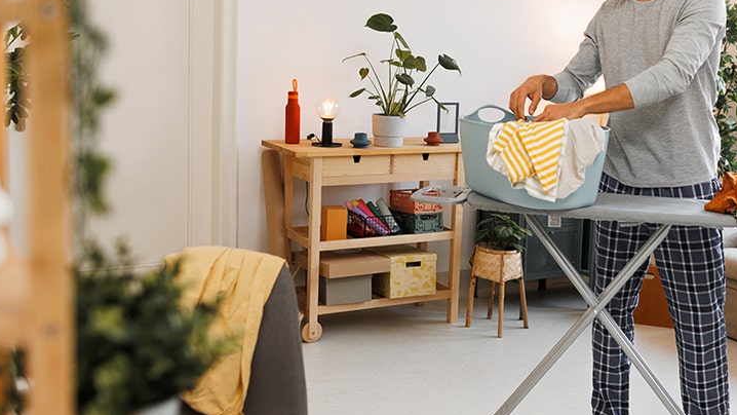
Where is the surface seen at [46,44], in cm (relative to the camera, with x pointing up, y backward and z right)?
(14, -84, -28)

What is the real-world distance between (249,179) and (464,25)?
4.75 ft

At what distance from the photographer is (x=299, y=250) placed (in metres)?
4.63

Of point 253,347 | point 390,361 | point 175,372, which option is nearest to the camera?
point 175,372

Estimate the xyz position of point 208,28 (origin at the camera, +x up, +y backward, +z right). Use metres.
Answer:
(0.83, -4.50, -0.74)

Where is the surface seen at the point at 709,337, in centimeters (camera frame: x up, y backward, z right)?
(-40, -295, 106)

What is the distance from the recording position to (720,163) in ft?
16.5

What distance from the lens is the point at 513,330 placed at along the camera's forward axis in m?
4.61

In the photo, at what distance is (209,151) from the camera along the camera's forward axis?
15.1ft

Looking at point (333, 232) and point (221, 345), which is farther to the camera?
point (333, 232)

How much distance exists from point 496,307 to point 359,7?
170 cm

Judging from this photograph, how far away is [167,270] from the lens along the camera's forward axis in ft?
4.20

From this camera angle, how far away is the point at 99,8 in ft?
13.7

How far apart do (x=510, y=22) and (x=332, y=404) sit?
2.58 meters

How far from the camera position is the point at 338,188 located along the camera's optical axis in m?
4.82

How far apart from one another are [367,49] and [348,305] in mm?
1318

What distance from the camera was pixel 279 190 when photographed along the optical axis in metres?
4.70

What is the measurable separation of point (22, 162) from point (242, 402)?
7.47 ft

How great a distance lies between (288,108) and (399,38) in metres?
0.60

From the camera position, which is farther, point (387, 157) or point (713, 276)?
point (387, 157)

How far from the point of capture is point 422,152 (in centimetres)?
445

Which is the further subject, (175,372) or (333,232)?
(333,232)

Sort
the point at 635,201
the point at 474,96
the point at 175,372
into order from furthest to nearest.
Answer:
the point at 474,96
the point at 635,201
the point at 175,372
